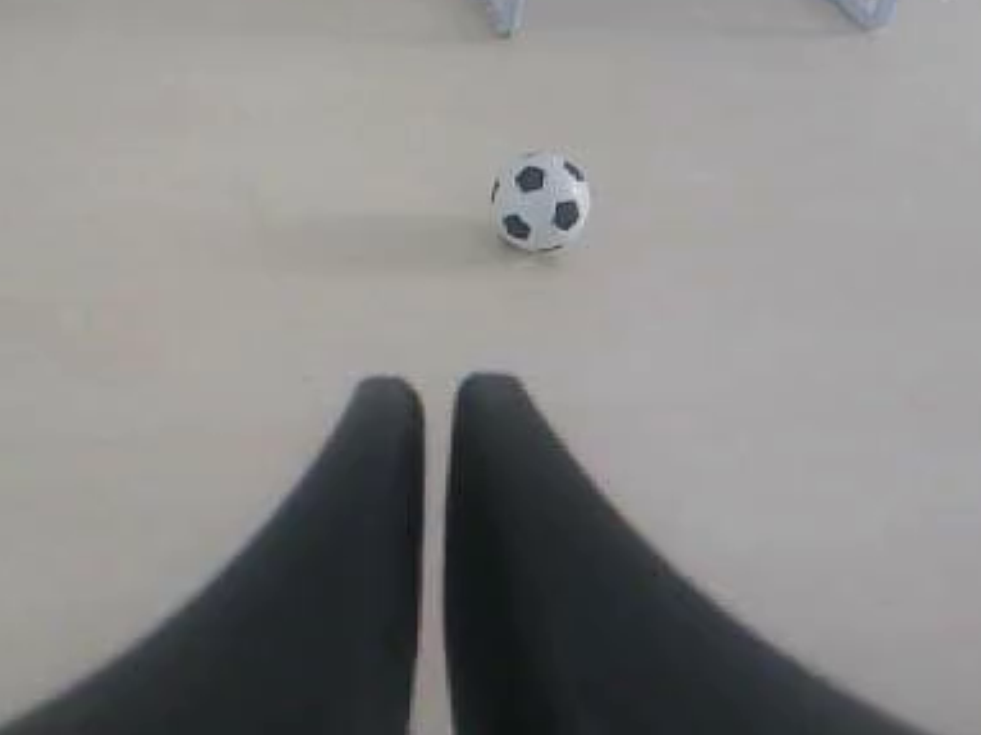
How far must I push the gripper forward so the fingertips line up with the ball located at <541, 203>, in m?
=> 0.302 m
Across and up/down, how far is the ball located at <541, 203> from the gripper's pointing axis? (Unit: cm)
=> right 3.3 cm, then down 8.4 cm
